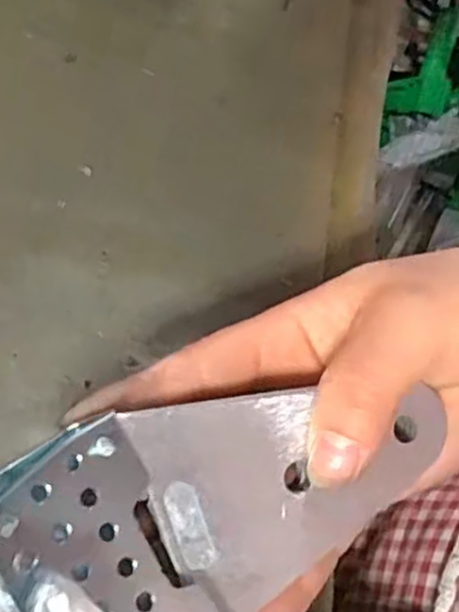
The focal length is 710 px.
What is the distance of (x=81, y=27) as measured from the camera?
0.323 meters

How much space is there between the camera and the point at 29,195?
294 millimetres

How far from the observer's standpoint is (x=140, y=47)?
32.3 centimetres

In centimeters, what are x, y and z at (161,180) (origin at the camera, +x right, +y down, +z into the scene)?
(-3.0, -5.3, 30.3)

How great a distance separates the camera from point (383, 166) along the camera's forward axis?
0.935m

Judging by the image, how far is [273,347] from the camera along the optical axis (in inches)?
8.52

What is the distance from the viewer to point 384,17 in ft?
1.158

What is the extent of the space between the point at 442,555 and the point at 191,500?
0.517 feet

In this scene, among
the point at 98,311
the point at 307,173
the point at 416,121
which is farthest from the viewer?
the point at 416,121

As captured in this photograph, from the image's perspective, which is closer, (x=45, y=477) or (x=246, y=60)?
(x=45, y=477)

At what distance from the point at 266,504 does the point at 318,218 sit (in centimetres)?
14.5

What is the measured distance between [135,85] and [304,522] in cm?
20.8

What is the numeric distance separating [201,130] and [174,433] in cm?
17.0

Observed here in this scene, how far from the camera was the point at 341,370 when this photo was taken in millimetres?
193

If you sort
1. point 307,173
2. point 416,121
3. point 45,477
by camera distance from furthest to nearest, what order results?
point 416,121 → point 307,173 → point 45,477

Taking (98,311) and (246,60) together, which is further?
(246,60)

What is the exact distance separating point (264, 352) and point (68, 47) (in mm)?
188

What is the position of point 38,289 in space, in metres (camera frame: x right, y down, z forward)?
(-0.078, -0.007, 0.278)

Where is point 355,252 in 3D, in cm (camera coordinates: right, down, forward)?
(5.3, -2.3, 31.2)

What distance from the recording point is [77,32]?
0.322 meters

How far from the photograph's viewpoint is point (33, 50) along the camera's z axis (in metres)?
0.318

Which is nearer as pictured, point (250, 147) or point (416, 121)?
point (250, 147)

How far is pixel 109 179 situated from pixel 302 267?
89mm
